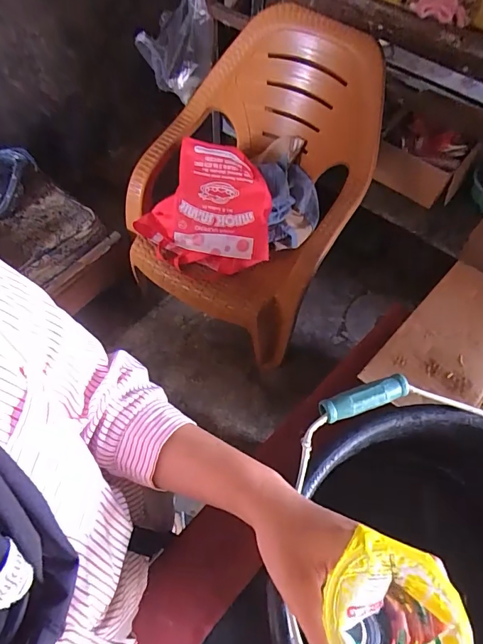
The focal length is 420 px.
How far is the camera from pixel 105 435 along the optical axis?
1.125 ft

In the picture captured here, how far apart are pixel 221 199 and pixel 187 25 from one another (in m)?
0.610

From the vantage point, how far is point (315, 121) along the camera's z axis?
1.186 metres

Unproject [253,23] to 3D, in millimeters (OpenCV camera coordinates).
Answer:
(32, -809, 1128)

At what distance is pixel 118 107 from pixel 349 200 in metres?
0.926

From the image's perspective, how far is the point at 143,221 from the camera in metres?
1.117

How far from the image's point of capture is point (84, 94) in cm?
143.8

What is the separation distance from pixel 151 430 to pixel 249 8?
4.087 feet

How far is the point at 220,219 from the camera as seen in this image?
3.459 ft

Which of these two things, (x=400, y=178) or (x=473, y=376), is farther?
(x=400, y=178)

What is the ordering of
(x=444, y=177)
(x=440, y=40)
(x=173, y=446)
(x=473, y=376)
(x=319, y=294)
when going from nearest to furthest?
(x=173, y=446)
(x=473, y=376)
(x=440, y=40)
(x=444, y=177)
(x=319, y=294)

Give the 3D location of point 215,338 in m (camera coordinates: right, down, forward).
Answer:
(-0.086, 0.055, 1.375)

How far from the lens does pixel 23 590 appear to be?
19.7 cm

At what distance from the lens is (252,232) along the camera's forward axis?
3.553 feet

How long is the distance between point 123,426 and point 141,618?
0.285m

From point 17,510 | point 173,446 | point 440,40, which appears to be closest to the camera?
point 17,510

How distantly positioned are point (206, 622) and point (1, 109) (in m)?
1.457

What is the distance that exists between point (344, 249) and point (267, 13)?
0.720 meters

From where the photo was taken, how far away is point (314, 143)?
47.75 inches

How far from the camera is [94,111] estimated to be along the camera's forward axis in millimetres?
1481

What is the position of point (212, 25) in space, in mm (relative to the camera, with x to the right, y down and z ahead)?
(-86, -861, 1209)

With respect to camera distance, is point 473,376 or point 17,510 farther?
point 473,376

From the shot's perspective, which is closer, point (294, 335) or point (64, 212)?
point (64, 212)
